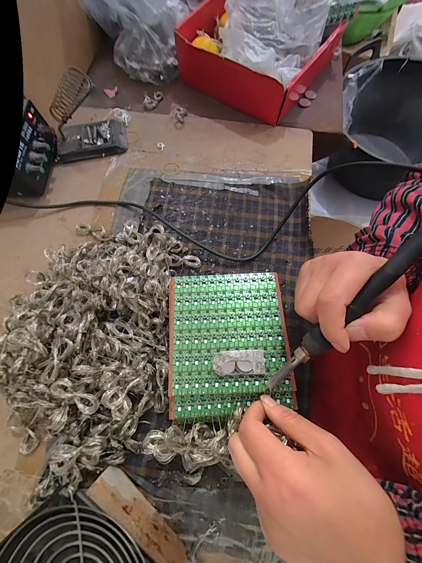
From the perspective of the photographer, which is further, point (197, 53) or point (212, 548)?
point (197, 53)

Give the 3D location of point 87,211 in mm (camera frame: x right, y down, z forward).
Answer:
(-187, -106, 344)

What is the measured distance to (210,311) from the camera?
0.839 feet

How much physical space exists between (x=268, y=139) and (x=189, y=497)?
499 mm

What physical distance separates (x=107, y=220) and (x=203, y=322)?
0.725ft

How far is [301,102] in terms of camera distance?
40.8cm

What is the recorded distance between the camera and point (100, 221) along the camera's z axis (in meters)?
0.34

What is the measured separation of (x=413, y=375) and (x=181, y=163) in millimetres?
384

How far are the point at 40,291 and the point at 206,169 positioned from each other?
0.961 ft

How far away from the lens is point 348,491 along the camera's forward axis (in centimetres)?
14.5

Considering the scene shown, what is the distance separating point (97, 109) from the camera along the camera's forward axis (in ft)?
1.34

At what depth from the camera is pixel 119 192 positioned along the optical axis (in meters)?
0.35

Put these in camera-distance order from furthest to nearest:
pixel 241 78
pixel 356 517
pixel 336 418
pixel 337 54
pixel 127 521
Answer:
pixel 337 54 > pixel 241 78 > pixel 336 418 > pixel 127 521 > pixel 356 517

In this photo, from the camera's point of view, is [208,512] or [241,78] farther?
[241,78]

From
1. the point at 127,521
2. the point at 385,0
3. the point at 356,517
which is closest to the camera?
the point at 356,517

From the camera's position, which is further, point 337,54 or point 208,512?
point 337,54

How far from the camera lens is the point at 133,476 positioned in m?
0.24

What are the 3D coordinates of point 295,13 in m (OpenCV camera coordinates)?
(0.117, -0.370, 0.312)

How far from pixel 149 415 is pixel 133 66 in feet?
1.89

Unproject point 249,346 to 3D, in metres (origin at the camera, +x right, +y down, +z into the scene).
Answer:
(0.041, 0.069, 0.240)

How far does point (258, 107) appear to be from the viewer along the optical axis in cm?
37.9

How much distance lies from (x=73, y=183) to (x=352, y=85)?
0.70 m

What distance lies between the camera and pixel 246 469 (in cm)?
16.7
